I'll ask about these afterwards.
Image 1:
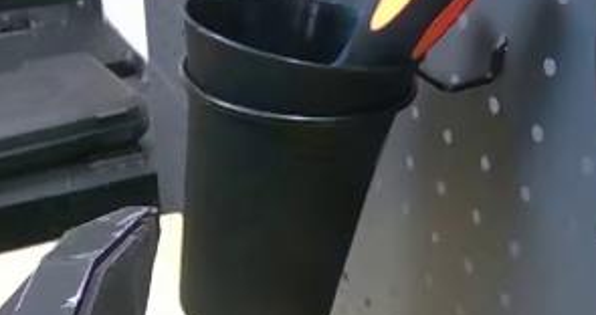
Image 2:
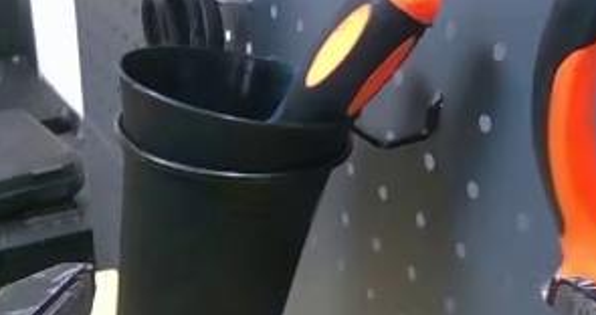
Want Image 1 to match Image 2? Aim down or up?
up
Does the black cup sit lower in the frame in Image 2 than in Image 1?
yes
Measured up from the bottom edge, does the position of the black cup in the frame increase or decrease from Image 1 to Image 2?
decrease
